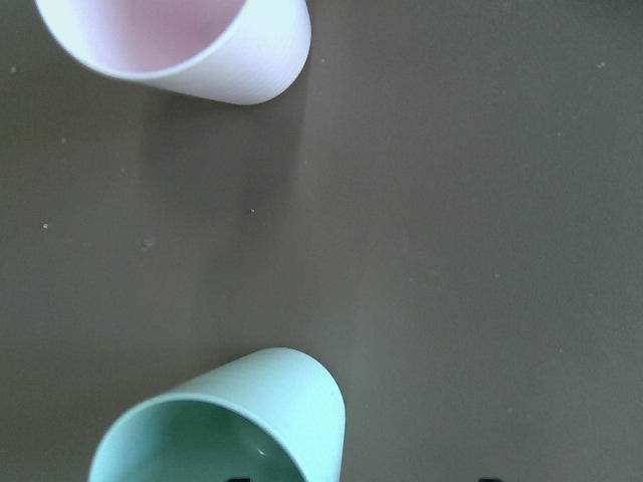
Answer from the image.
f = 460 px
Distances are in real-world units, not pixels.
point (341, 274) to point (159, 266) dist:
8.9 cm.
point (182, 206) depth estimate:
22.0 cm.
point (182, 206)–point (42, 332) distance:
10.5 cm.
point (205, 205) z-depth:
21.7 cm.
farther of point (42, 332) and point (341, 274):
Point (42, 332).
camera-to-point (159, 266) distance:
22.4 cm.
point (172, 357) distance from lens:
22.5 cm.
